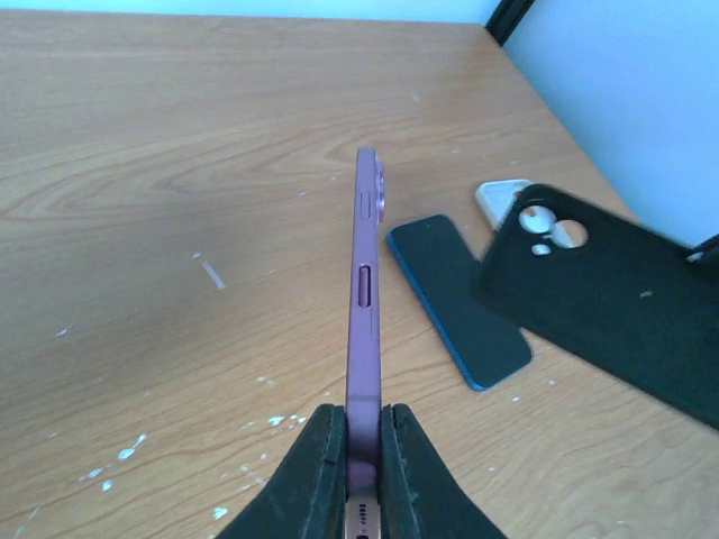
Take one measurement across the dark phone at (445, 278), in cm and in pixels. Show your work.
Actual span ≈ 14.5 cm
Edges: (412, 222), (505, 376)
Span in the image = √((505 − 412)² + (376 − 222)²) = 180 px
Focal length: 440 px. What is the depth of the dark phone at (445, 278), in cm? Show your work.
Depth = focal length × actual span / span in the image = 440 × 14.5 / 180 = 35.4 cm
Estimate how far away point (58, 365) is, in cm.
24.3
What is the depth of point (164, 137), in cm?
34.2
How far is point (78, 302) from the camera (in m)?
0.26
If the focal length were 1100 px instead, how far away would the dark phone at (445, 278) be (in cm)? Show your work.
Depth = focal length × actual span / span in the image = 1100 × 14.5 / 180 = 88.6 cm
